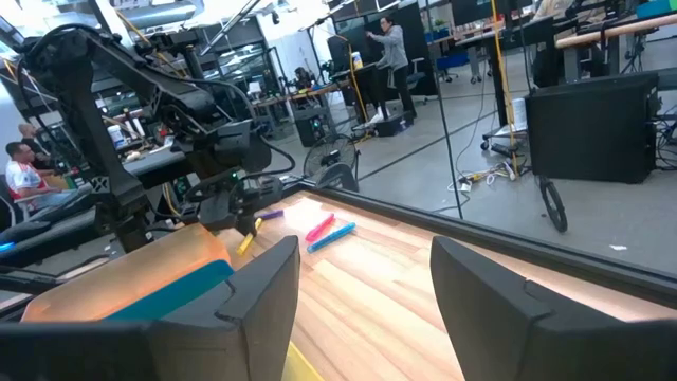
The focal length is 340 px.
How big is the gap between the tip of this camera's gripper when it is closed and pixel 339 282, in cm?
34.0

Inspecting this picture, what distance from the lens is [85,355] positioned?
3.5 centimetres

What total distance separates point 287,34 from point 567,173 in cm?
414.9

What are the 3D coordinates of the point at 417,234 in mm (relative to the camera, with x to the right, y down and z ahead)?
(117, 60, 486)

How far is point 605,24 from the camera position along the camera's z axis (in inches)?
82.29

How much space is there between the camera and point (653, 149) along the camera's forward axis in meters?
1.781

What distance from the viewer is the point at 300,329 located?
37.4 cm

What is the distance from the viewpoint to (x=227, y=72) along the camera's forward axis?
5.055 metres

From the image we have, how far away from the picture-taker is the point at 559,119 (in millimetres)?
1972

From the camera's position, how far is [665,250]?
1320 mm

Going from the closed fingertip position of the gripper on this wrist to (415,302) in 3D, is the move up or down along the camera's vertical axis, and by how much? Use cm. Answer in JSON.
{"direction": "down", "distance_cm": 9.7}

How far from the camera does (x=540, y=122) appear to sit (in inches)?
81.03

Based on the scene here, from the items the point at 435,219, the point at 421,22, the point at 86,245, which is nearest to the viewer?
the point at 435,219

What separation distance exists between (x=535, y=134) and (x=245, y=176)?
6.861 feet

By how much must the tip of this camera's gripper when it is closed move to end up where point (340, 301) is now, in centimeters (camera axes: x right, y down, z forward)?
(-0.5, 10.8, 29.0)

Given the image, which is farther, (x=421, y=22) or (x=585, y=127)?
(x=421, y=22)

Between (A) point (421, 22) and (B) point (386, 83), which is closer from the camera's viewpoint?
(A) point (421, 22)

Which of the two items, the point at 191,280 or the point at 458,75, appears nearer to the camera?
the point at 191,280

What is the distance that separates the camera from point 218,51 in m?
4.970

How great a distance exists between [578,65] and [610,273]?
2460mm

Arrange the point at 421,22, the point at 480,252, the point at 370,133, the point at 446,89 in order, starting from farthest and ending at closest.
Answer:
the point at 446,89 → the point at 370,133 → the point at 421,22 → the point at 480,252

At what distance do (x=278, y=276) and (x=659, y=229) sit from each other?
76.43 inches

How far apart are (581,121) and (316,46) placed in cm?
370.7

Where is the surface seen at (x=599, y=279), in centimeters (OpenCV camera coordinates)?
(24.4, 8.1, 31.3)

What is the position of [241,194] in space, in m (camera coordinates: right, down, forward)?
(-0.153, 0.003, 0.562)

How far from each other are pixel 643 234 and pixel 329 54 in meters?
4.204

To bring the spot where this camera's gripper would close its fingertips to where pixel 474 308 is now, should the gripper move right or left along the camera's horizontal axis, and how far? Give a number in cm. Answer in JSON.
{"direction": "right", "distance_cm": 2.2}
